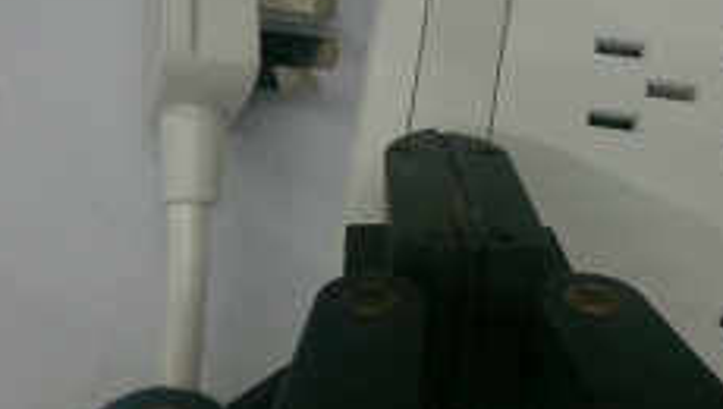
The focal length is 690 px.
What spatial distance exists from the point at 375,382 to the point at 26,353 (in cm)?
10.8

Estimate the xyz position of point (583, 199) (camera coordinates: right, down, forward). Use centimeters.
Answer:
(3.6, -0.1, 11.0)

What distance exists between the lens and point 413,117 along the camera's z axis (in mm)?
114

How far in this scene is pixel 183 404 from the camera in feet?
0.204

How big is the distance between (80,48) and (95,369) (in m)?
0.068

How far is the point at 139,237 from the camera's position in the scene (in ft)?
0.469

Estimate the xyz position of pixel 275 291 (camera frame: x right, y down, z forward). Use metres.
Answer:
(-0.017, 0.017, 0.138)

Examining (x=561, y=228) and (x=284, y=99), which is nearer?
(x=561, y=228)

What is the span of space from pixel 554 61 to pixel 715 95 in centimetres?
2.6

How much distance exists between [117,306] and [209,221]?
0.124 ft

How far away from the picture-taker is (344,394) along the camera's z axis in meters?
0.060

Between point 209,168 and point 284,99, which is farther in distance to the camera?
point 284,99

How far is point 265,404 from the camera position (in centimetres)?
6.9

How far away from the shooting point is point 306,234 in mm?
138

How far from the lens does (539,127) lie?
0.366 ft

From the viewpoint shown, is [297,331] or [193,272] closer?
[193,272]

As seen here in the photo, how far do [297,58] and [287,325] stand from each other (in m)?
0.052

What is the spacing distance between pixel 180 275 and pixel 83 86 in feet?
0.191

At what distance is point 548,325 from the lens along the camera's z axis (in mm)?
69

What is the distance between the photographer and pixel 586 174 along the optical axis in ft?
0.361

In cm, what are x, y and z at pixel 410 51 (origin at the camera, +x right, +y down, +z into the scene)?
(0.8, -2.6, 11.6)
